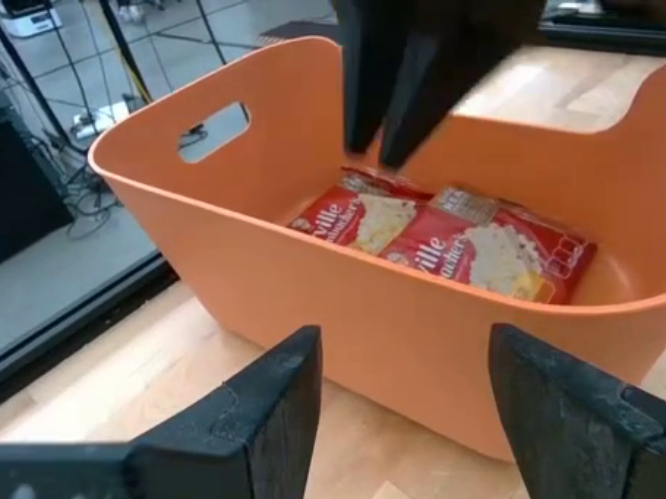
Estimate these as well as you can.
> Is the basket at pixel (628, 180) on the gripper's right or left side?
Right.
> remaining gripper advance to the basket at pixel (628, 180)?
6.0 in.
